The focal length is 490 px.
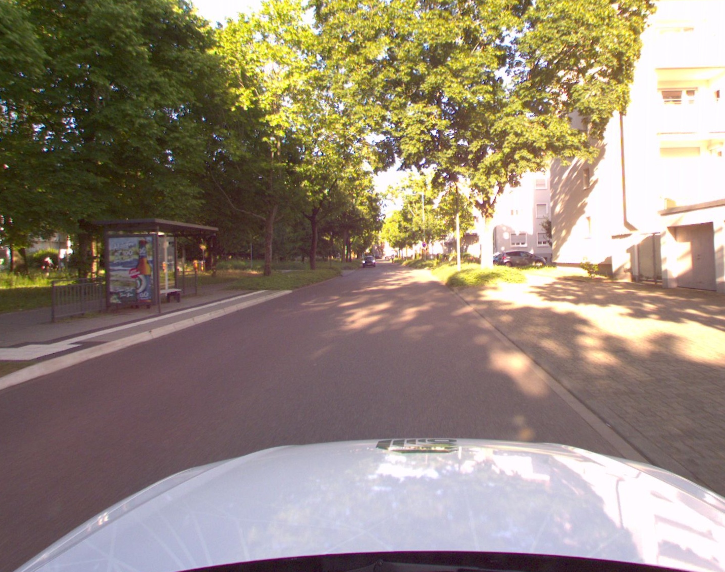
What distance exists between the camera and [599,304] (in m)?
11.7

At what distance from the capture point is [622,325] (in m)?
8.57

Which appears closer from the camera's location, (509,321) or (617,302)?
(509,321)

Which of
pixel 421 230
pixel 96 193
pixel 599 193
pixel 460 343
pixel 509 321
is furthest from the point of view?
pixel 421 230

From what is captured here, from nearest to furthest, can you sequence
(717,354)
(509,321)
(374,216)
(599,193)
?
(717,354), (509,321), (599,193), (374,216)

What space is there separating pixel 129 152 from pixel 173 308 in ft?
23.5

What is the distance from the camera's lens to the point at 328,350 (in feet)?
25.8

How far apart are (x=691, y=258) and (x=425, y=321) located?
9229 millimetres

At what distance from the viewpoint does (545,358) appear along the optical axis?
22.0 ft

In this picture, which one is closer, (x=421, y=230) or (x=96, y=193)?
(x=96, y=193)

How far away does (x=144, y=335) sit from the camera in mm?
10319

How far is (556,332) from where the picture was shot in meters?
8.45

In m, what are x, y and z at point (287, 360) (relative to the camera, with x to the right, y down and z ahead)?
(-1.03, 1.03, 7.23)

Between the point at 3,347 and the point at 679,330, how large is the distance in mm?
11099

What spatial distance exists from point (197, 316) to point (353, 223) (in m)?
50.1

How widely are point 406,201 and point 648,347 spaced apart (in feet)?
204

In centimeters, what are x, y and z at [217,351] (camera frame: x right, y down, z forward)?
(-228, 102, 829)

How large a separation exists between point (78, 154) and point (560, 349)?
57.9 ft

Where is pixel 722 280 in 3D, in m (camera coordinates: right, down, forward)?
(9.52, -0.12, 12.10)

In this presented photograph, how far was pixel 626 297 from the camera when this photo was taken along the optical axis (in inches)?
495

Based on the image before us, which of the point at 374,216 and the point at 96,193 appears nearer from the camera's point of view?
the point at 96,193

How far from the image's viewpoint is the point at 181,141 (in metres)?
18.8

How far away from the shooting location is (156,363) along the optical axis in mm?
7705
